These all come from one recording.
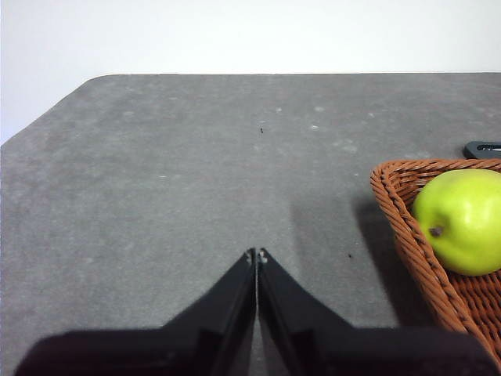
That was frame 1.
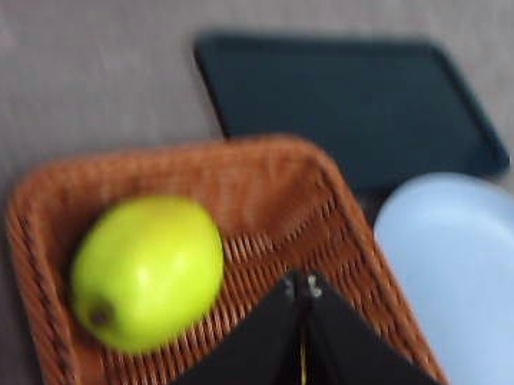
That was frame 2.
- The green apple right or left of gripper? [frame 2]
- Left
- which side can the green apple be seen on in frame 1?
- Right
